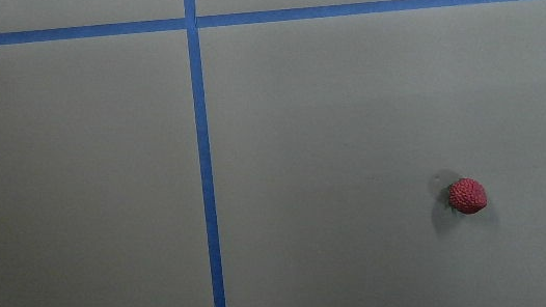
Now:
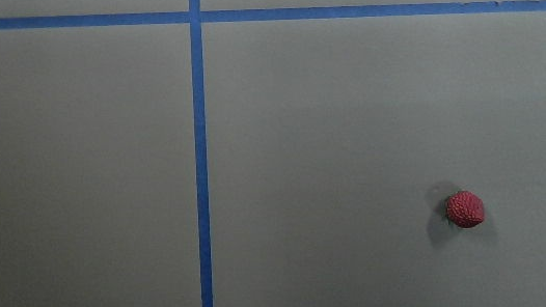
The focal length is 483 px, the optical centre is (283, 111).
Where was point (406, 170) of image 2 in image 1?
[408, 162]
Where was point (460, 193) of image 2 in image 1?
[461, 180]
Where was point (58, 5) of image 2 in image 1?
[52, 18]
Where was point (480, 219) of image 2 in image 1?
[482, 204]
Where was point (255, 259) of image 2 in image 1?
[265, 260]
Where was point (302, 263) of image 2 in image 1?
[312, 261]
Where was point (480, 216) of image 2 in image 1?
[482, 201]
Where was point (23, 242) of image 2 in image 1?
[29, 259]
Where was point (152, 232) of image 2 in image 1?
[160, 240]
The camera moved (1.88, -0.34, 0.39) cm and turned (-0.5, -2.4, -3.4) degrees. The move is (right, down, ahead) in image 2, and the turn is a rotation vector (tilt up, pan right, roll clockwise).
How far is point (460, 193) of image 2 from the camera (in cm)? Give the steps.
In image 1: (461, 180)
Lens distortion: small
With the camera's turn undone = (461, 180) rotated by (0.5, 2.4, 3.4) degrees = (480, 188)
Shift in x = 480 - 460 = 20 px
Pixels from centre = 480 - 283 = 197 px
Depth = (focal length × move right - pixels from centre × move ahead) / shift = (483 × 1.88 - 197 × 0.39) / 20 = (908.04 - 76.83) / 20 = 831.21 / 20 = 41.6 cm
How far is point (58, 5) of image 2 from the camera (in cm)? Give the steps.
In image 1: (52, 18)
Lens distortion: small
With the camera's turn undone = (52, 18) rotated by (0.5, 2.4, 3.4) degrees = (82, 3)
Shift in x = 82 - 58 = 24 px
Pixels from centre = 82 - 283 = -201 px
Depth = (focal length × move right - pixels from centre × move ahead) / shift = (483 × 1.88 - (-201) × 0.39) / 24 = (908.04 - (-78.39)) / 24 = 986.43 / 24 = 41.1 cm
